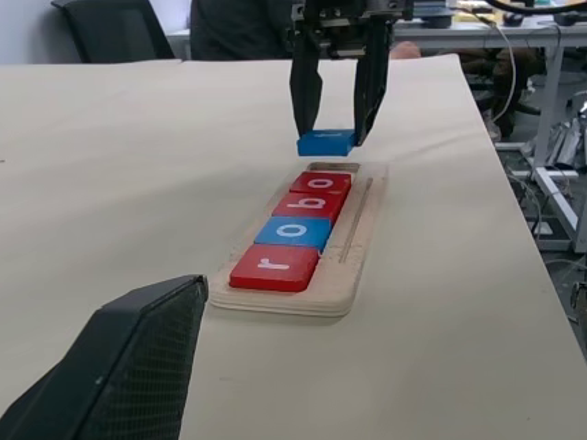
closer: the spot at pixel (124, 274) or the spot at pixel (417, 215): The spot at pixel (124, 274).
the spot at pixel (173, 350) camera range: 85 mm.
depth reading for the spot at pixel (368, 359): 178 mm.
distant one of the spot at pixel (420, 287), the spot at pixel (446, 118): The spot at pixel (446, 118).
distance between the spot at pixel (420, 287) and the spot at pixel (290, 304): 55 mm.
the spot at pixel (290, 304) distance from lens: 205 mm.
